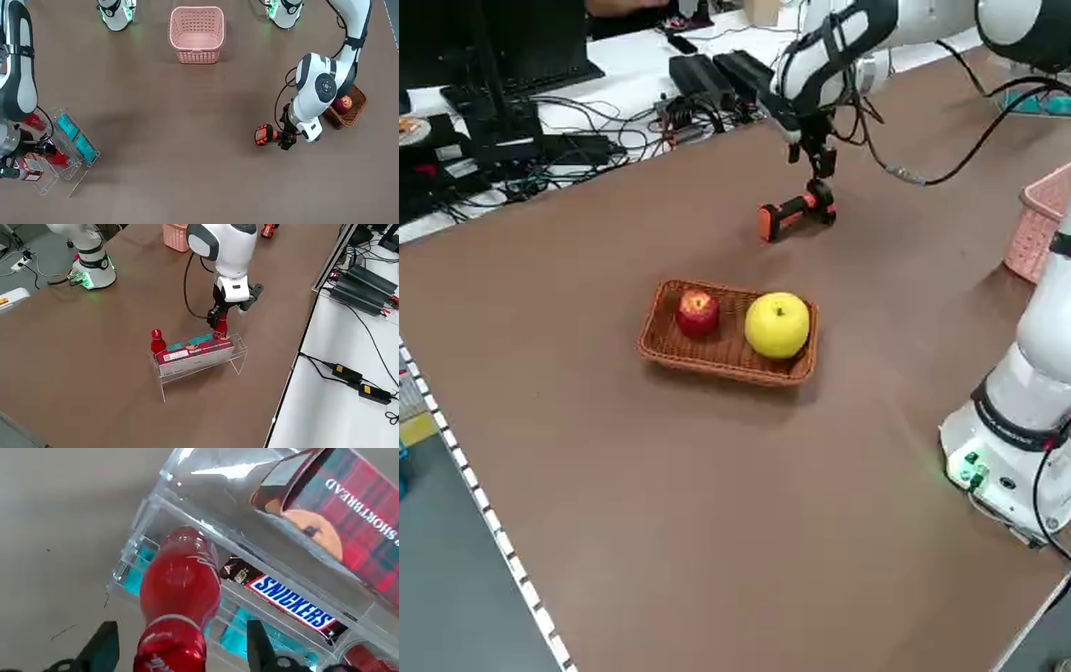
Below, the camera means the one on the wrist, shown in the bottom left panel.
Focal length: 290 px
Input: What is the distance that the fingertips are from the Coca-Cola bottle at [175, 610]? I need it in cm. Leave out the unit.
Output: 3.0
